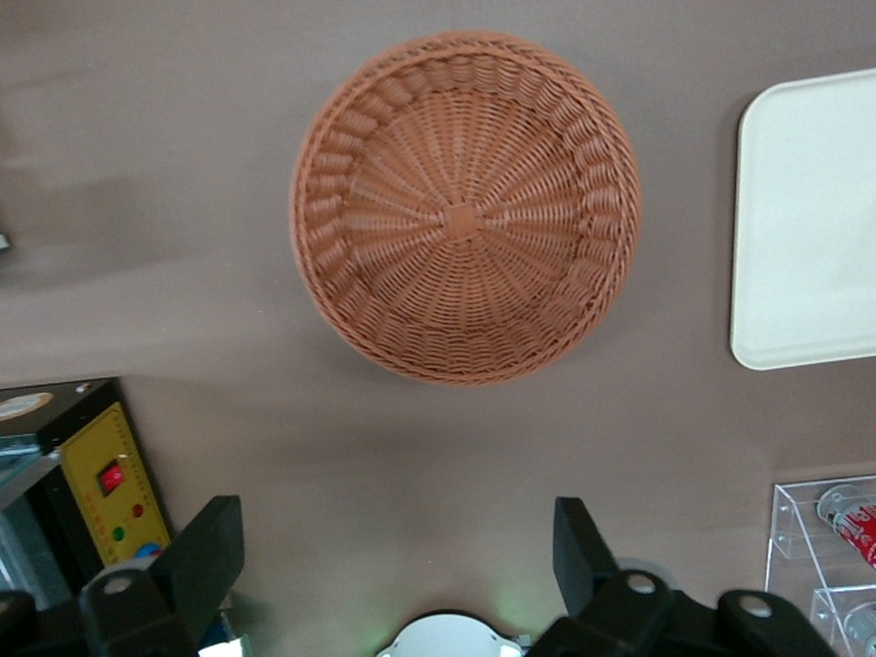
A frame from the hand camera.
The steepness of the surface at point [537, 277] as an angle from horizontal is 2 degrees.
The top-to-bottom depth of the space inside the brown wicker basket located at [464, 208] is 4.6 centimeters.
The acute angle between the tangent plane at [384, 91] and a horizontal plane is 59 degrees.
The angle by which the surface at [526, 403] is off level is 0 degrees.
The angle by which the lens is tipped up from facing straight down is 19 degrees.
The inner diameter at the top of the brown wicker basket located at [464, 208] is 27.5 centimeters.
